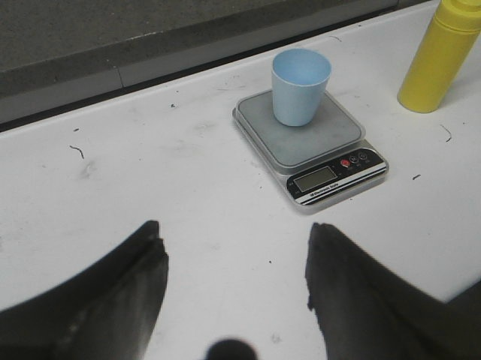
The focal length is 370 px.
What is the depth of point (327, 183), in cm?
46.8
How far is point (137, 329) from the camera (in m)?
0.093
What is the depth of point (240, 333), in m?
0.371
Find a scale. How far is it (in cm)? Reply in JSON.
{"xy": [323, 163], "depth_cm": 48.6}
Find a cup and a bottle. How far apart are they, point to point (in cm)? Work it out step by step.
Cup: at (301, 70), depth ~ 49.5 cm
Bottle: at (453, 30), depth ~ 47.6 cm
Gap in the image plane ~ 19.6 cm
Depth gap = 49.5 - 47.6 = 1.9 cm
Distance = sqrt(gap in the image plane**2 + depth gap**2) = sqrt(19.6**2 + 1.9**2) = 19.7 cm
